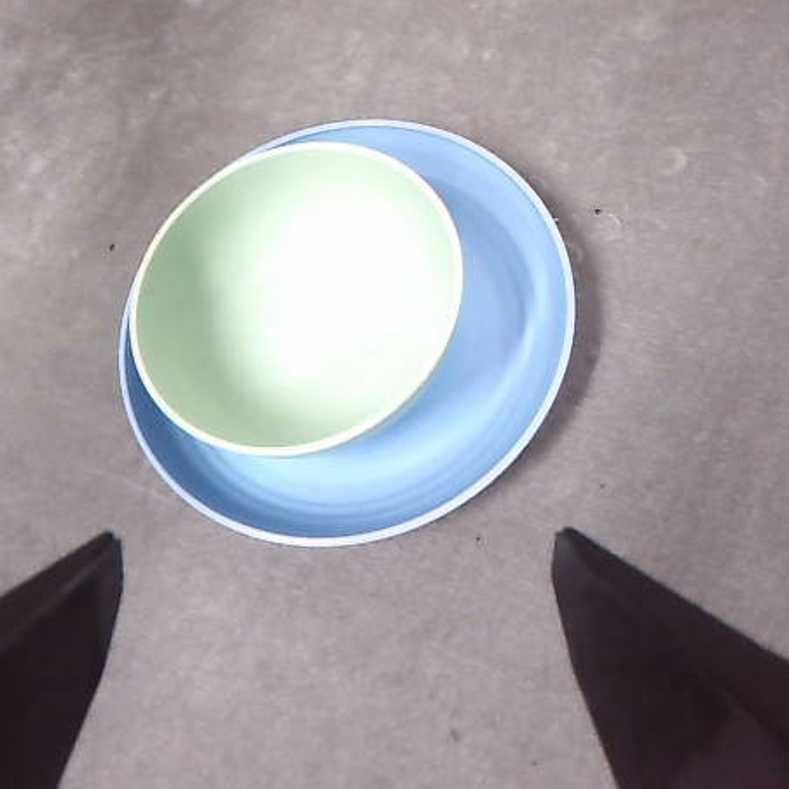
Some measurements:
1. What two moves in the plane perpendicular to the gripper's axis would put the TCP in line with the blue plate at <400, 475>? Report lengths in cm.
The gripper should go 2.7 centimetres right and 8.8 centimetres down.
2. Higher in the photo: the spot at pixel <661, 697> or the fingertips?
In the photo, the fingertips appear higher than the spot at pixel <661, 697>.
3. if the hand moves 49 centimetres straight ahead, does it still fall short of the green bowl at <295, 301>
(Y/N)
N
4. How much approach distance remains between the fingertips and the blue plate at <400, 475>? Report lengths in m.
Around 0.183 metres forward.
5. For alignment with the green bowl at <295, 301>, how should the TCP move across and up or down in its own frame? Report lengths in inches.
In the tool frame, pointing the fingers straight at the green bowl at <295, 301> calls for a shift of 0.8 inches left and 1.3 inches down.
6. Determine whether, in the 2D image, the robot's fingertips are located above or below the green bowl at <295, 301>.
The robot's fingertips appear below the green bowl at <295, 301> in the 2D image.
